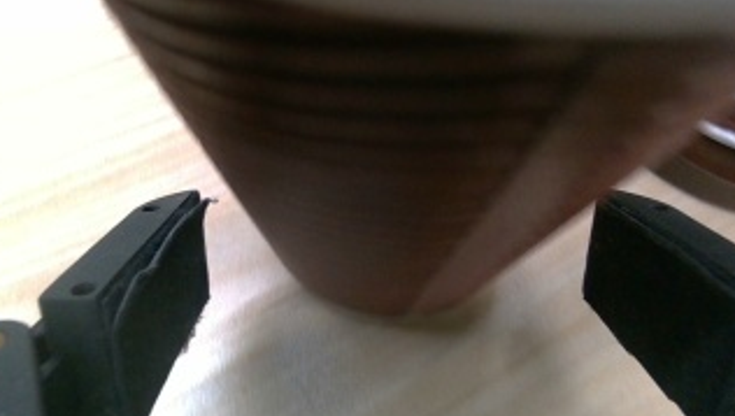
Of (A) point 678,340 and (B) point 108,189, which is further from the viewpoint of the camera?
(B) point 108,189

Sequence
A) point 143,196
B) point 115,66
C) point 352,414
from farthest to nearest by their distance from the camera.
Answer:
point 115,66 > point 143,196 > point 352,414

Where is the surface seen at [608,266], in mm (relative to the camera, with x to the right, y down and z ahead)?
(43, 10, 92)

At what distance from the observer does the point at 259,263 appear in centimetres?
13.3

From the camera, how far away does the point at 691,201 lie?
147 millimetres

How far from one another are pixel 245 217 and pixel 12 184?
0.07 m

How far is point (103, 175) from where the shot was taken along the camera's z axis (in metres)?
0.14

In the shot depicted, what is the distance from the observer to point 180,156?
0.15 meters

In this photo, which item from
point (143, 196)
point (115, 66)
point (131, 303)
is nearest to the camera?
point (131, 303)

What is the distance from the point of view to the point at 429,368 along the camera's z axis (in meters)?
0.12

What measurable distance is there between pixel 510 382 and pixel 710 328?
0.06m

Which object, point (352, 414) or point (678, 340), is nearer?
point (678, 340)

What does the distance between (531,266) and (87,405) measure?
10.8 centimetres

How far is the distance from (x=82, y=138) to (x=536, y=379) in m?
0.14

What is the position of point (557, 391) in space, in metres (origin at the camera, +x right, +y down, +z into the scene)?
(0.044, 0.043, 0.122)

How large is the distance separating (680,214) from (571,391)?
5.6 centimetres

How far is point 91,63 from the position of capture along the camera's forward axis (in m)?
0.16

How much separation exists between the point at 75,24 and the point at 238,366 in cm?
13.4

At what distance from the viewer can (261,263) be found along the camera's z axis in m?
0.13

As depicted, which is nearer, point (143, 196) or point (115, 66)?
point (143, 196)

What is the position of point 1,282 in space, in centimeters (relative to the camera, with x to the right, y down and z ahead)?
(-9.5, 1.9, 12.7)

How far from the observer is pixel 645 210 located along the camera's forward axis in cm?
8.8

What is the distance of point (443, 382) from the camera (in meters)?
0.12
